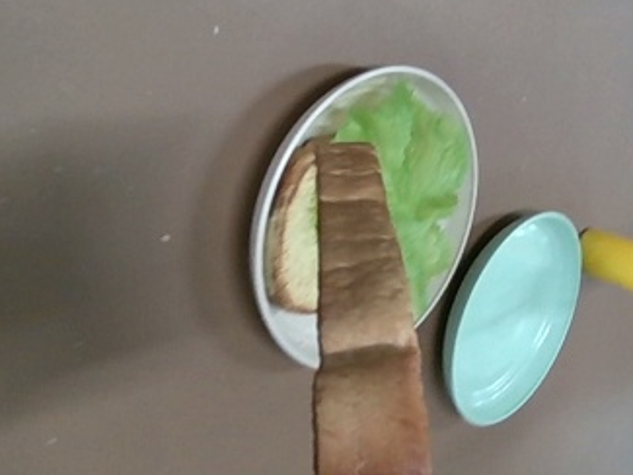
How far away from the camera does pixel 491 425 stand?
0.750 meters

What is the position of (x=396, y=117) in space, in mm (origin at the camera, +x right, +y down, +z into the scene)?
(52, -76, 479)

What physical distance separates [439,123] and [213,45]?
0.594 ft

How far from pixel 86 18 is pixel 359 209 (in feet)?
0.733

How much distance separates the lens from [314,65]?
446 mm

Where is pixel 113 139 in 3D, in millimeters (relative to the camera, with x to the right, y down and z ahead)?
(-95, -47, 375)

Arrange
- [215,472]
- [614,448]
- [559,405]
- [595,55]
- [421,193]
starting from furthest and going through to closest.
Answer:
[614,448]
[559,405]
[595,55]
[421,193]
[215,472]

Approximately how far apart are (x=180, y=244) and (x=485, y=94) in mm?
280

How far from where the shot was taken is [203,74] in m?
0.397

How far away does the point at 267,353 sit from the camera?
1.608ft

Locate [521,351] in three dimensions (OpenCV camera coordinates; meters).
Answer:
(0.205, 0.114, 0.735)

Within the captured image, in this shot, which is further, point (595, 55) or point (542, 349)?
point (542, 349)

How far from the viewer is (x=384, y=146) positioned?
48.4 centimetres

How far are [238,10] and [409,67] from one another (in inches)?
4.63

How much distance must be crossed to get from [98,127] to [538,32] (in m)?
0.383

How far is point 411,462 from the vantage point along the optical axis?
0.123m

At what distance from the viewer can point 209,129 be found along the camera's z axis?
41.0 cm

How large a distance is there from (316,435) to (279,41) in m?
0.331

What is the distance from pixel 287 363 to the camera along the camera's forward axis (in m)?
0.505

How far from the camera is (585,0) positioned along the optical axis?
63.6 cm

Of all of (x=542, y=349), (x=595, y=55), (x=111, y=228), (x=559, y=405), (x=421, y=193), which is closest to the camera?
(x=111, y=228)

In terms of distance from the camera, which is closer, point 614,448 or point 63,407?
point 63,407

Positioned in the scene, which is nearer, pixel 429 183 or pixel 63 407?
pixel 63 407
